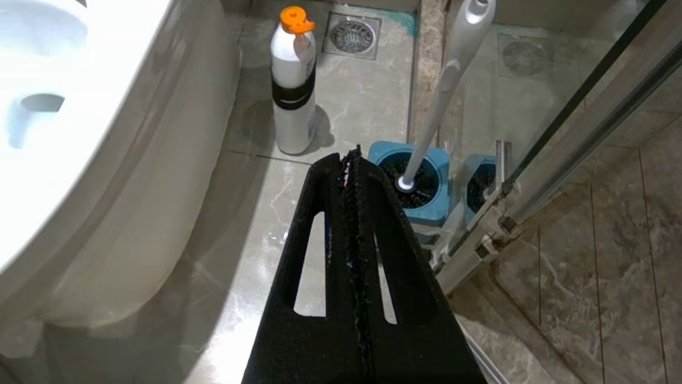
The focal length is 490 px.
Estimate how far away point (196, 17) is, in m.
0.451
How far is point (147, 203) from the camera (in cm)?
60.6
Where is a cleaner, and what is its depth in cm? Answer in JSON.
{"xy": [294, 91], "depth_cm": 65.0}
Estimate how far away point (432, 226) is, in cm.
57.1
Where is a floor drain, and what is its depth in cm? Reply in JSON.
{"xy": [354, 35], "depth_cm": 90.5}
